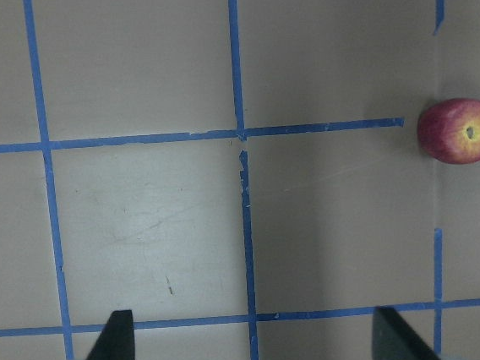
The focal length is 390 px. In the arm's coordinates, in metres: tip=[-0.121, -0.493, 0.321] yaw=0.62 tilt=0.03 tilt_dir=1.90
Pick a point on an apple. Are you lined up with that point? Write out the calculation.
Apple: pixel (453, 126)
Going straight down, the gripper lands at: (229, 201)
Offset right in the picture: about 0.238 m
Offset up in the picture: about 0.086 m
Picture right, in the arm's axes = (cos(yaw), sin(yaw)) = (cos(0.62), sin(0.62)) = (0.814, 0.581)
Picture up, in the arm's axes = (-sin(yaw), cos(yaw)) = (-0.581, 0.814)
Move = offset right * picture right + offset up * picture up = 0.238 * (0.814, 0.581) + 0.086 * (-0.581, 0.814) = (0.144, 0.208) m
Target = tip + move = (-0.121, -0.493) + (0.144, 0.208) = (0.023, -0.285) m
Length of the move = sqrt(0.144^2 + 0.208^2) = 0.253 m
Lined up (within 0.02 m)? 0.253 >= 0.02, so no
